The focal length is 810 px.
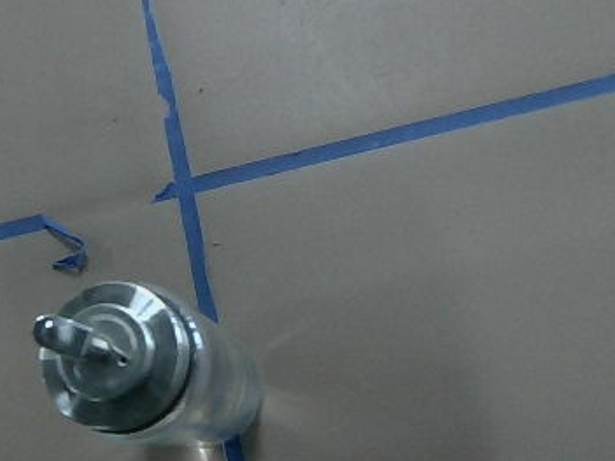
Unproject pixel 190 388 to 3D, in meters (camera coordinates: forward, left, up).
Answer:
(0.300, 0.044, -0.058)

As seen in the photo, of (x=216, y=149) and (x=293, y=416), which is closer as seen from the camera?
(x=293, y=416)

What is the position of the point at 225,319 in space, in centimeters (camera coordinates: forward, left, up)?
(44.8, 4.6, -4.9)

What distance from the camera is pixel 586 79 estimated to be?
469mm

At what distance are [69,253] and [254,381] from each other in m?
0.13

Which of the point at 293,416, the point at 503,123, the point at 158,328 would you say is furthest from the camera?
the point at 503,123

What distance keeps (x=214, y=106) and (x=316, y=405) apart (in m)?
0.18

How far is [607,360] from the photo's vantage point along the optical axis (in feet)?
1.42

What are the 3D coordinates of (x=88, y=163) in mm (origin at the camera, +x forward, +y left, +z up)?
(474, 131, 40)

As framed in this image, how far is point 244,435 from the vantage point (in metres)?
0.43

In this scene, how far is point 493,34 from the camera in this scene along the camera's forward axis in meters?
0.48

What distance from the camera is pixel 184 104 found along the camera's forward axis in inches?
18.90

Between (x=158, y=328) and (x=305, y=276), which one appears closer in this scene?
(x=158, y=328)

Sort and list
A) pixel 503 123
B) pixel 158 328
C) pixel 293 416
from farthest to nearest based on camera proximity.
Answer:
pixel 503 123 > pixel 293 416 > pixel 158 328

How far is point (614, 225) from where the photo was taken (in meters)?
0.45

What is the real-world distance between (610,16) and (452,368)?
0.22m

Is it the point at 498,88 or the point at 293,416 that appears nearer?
the point at 293,416

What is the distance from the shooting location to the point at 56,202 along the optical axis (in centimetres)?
46.9

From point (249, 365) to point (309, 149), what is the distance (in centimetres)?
12.8

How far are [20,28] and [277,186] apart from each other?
198 mm

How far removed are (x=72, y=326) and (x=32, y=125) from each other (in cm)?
27.6

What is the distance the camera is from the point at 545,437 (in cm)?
42.4

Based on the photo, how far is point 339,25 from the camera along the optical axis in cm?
48.6
